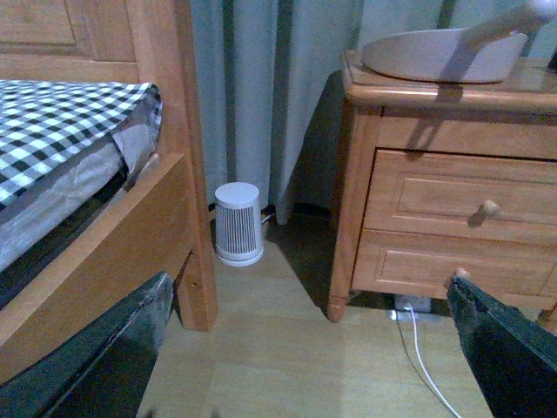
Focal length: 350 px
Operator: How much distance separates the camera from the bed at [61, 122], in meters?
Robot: 0.308 meters
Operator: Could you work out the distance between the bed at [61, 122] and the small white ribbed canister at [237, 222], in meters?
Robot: 0.558 meters
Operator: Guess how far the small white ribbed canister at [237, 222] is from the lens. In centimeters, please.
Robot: 84.8 centimeters
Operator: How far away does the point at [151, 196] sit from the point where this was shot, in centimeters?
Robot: 39.1 centimeters
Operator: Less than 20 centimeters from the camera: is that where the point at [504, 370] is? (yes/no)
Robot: yes
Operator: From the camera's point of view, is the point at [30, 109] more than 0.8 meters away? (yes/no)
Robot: no
